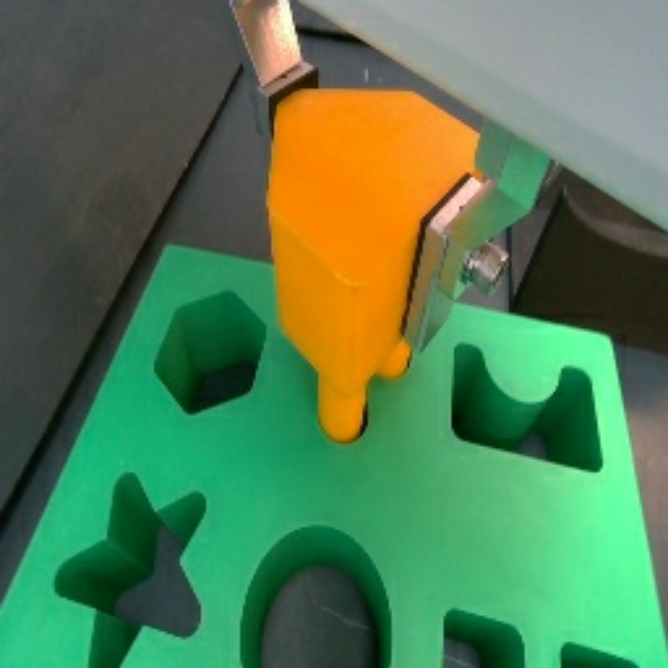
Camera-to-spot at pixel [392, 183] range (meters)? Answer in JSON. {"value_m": 0.116}
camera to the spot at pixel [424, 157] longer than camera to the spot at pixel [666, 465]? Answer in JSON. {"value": false}
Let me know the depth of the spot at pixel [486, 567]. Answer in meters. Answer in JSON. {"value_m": 0.148}
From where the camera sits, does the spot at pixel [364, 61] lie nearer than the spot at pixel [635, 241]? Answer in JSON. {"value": false}
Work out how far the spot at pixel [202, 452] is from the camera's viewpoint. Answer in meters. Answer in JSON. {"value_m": 0.168}
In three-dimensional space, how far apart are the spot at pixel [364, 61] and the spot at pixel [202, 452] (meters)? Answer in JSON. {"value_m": 0.336}
